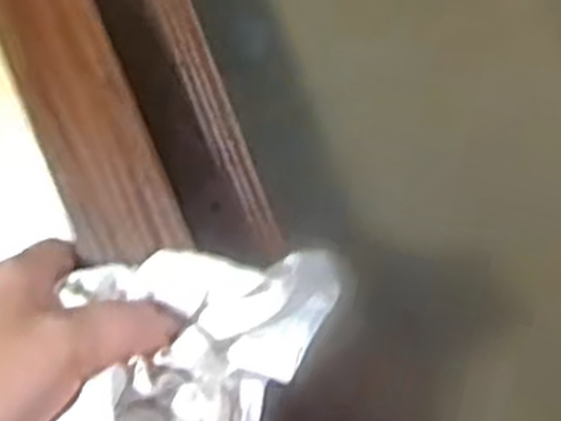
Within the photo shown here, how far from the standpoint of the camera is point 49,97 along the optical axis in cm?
42.5

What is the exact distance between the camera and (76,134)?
1.382 ft

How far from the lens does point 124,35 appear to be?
456 mm

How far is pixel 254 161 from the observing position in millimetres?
467

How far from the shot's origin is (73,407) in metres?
0.36

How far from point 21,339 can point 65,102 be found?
0.12 metres

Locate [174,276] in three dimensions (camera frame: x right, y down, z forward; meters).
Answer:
(-0.042, 0.026, 0.391)

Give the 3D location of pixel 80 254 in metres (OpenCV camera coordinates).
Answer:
(-0.086, 0.019, 0.420)

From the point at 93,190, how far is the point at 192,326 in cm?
7.4

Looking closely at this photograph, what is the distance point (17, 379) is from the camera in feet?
1.13

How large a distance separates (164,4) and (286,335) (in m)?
0.18

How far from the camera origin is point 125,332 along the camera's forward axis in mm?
373

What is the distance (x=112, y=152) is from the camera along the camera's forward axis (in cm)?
42.1

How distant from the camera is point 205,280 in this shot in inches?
15.27

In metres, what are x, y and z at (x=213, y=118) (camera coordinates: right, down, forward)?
(-0.032, -0.043, 0.461)
